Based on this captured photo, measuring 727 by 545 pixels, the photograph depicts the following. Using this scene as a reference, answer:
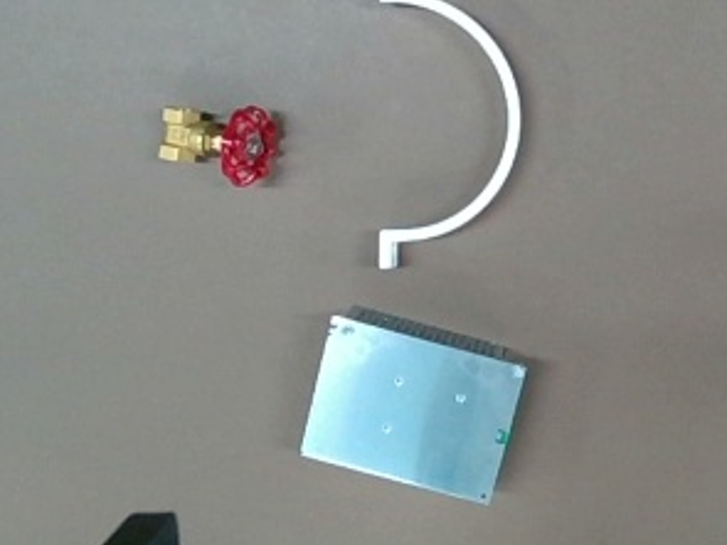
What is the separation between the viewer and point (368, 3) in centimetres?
62.4

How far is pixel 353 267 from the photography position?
0.660m

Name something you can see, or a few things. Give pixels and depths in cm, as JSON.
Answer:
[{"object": "red valve", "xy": [227, 141], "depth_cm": 61.8}, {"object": "grey metal box", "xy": [415, 405], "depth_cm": 63.3}]

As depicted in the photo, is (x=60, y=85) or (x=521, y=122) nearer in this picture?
(x=521, y=122)

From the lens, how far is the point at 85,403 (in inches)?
28.15

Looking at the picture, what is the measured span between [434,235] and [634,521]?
24.3 centimetres

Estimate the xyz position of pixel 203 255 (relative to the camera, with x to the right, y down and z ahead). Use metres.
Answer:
(-0.106, -0.013, 0.679)

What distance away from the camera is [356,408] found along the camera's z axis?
0.642 meters

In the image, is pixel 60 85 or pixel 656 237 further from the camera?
pixel 60 85

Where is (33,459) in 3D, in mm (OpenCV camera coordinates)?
(-229, 131, 730)

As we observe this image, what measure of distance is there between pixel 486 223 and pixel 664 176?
12.2 centimetres

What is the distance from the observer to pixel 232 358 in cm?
68.8

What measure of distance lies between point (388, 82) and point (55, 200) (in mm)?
243

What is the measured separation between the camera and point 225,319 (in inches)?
26.93

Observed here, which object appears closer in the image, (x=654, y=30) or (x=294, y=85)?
(x=654, y=30)

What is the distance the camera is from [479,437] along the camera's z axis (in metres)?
0.629

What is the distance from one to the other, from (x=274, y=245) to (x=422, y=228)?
0.334 ft

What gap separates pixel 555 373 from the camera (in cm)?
64.7
